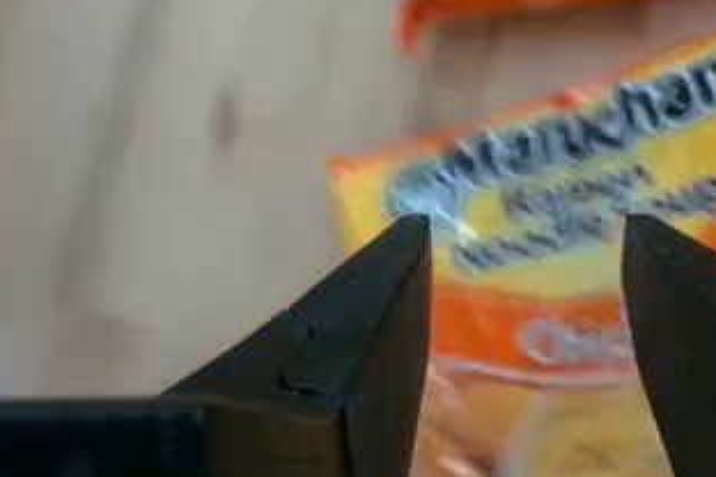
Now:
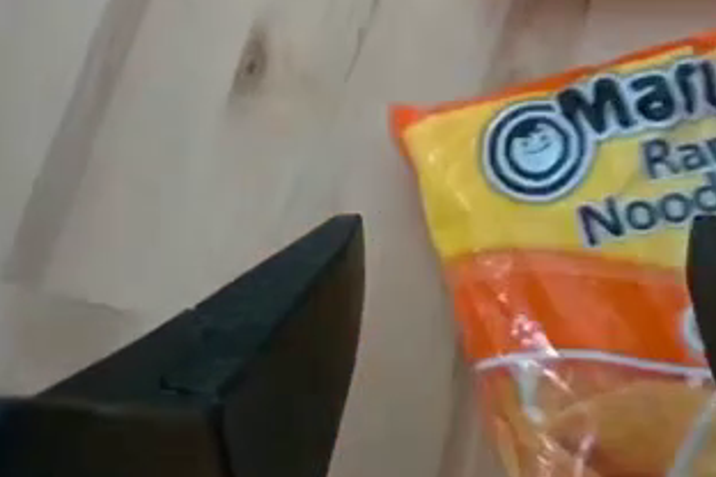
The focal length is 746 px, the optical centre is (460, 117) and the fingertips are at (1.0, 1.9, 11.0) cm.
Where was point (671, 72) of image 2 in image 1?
[534, 128]
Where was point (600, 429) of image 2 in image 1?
[469, 424]
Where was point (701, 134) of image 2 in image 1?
[555, 180]
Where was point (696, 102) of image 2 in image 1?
[553, 153]
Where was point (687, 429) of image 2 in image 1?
[529, 423]
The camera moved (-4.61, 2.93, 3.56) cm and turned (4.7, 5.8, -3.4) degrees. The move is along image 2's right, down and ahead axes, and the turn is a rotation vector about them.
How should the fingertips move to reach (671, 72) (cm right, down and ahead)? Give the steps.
Same point in image 1: (534, 128)
Lens distortion: small
Without the rotation = (534, 128) rotated by (-4.7, -5.8, 3.4) degrees = (456, 191)
Shift in x = 456 - 671 = -215 px
Pixels from centre = 456 - 460 = -4 px
Depth = (focal length * move right - pixels from centre * move ahead) / shift = (746 * (-4.61) - (-4) * 3.56) / (-215) = (-3439.06 - (-14.24)) / (-215) = -3424.82 / (-215) = 15.9 cm
Right of the camera = (x - centre x) * depth / focal length = (671 - 460) * 15.9 / 746 = 4.5 cm
Down from the camera = (y - centre y) * depth / focal length = (72 - 117) * 15.9 / 746 = -1.0 cm
From the fingertips = (right, down, depth) - fingertips = (4.5, -1.0, 15.9) - (1.0, 1.9, 11.0) = (3.5, -2.9, 4.9) cm
Between the fingers? no
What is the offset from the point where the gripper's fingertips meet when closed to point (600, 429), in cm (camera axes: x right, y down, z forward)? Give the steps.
Same point in image 1: (469, 424)
Lens distortion: small
Without the rotation = (469, 424) rotated by (-4.7, -5.8, 3.4) degrees = (371, 498)
Shift in x = 371 - 600 = -229 px
Pixels from centre = 371 - 460 = -89 px
Depth = (focal length * move right - pixels from centre * move ahead) / shift = (746 * (-4.61) - (-89) * 3.56) / (-229) = (-3439.06 - (-316.84)) / (-229) = -3122.22 / (-229) = 13.6 cm
Right of the camera = (x - centre x) * depth / focal length = (600 - 460) * 13.6 / 746 = 2.6 cm
Down from the camera = (y - centre y) * depth / focal length = (429 - 117) * 13.6 / 746 = 5.7 cm
From the fingertips = (right, down, depth) - fingertips = (2.6, 5.7, 13.6) - (1.0, 1.9, 11.0) = (1.6, 3.8, 2.6) cm
Between the fingers? no
